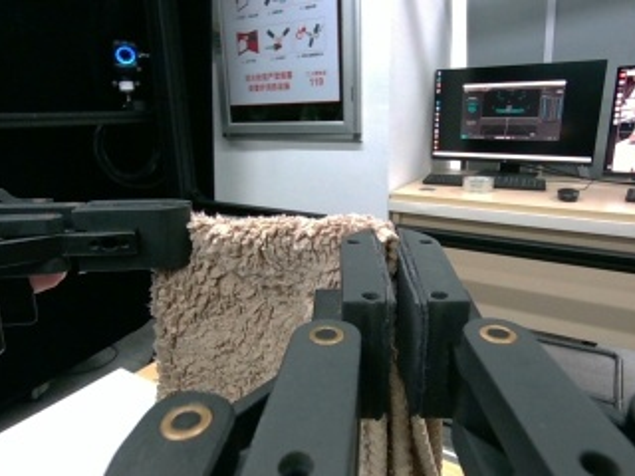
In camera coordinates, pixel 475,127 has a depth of 1.65 metres.
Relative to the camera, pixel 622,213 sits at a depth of 1.14 metres.
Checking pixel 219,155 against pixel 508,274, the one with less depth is pixel 508,274.
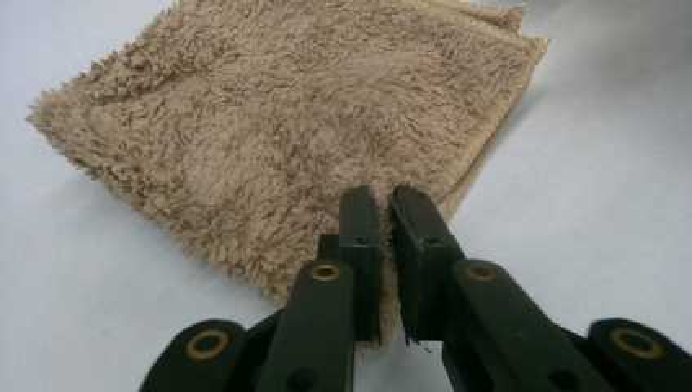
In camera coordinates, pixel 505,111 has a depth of 0.11 metres.
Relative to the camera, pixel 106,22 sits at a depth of 0.16 metres.
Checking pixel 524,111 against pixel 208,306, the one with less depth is pixel 208,306.
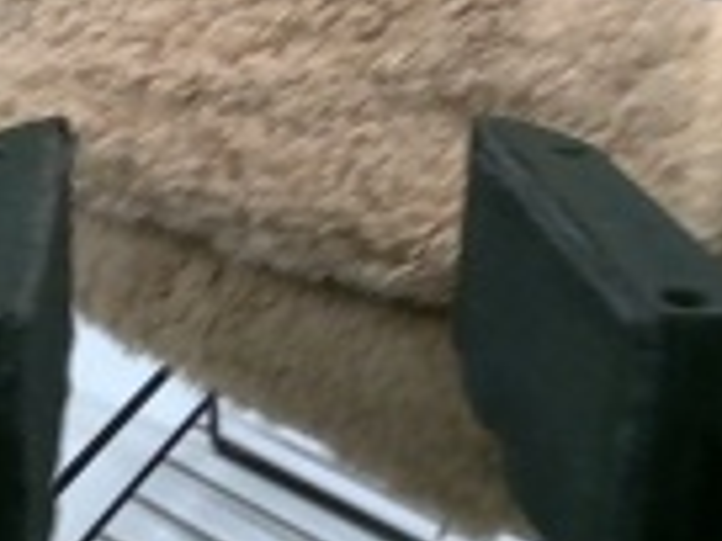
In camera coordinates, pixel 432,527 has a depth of 0.41 metres.
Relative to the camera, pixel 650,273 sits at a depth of 0.08 metres.
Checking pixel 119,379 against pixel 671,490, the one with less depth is pixel 671,490.
